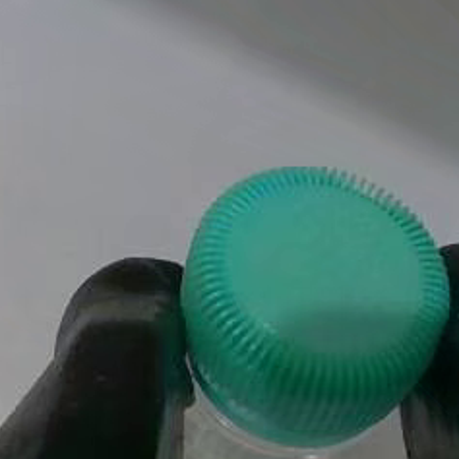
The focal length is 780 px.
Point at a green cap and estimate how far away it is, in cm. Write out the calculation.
Position in the image: (314, 303)
Edges: (256, 437), (359, 180)
Apparent span = √((359 - 256)² + (437 - 180)²) = 277 px
Real span ≈ 3.2 cm
Distance from the camera = focal length · real span / apparent span = 780 · 3.2 / 277 = 9.0 cm
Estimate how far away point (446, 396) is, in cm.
8.1
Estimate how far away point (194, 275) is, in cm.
8.5
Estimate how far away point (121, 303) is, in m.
0.082
